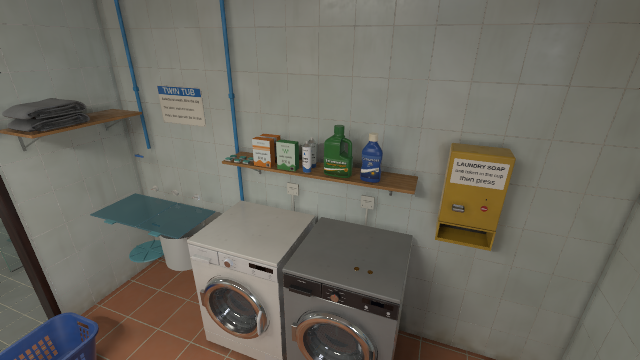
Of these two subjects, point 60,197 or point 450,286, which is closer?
point 450,286

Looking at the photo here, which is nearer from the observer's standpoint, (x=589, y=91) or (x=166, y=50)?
(x=589, y=91)

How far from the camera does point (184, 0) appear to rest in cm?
189.4

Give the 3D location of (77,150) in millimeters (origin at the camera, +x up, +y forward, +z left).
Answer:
(207, 2164, 1700)

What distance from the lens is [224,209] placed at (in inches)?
96.13

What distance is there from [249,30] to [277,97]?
410 millimetres

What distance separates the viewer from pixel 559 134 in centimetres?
146.0

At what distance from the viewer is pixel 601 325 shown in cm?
155.4

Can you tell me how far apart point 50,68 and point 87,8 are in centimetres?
49.6

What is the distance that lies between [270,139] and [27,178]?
5.059 ft

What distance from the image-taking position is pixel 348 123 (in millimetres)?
1811

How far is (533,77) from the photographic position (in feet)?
4.637

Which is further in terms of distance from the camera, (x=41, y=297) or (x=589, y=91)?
(x=41, y=297)

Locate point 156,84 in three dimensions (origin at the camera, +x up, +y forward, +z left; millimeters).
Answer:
(686, 2217, 1174)

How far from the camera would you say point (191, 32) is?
1.959 meters

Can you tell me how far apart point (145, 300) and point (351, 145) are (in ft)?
6.987

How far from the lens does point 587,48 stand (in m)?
1.309

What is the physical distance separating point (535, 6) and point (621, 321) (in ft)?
4.816

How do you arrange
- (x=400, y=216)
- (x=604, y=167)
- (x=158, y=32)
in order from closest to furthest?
(x=604, y=167), (x=400, y=216), (x=158, y=32)

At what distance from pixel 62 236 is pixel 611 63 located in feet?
10.722

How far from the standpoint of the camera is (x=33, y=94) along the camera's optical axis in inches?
74.12

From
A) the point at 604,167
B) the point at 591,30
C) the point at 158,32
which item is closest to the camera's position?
the point at 591,30

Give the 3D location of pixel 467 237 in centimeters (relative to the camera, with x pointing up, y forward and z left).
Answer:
(-32.1, 172.5, -82.4)
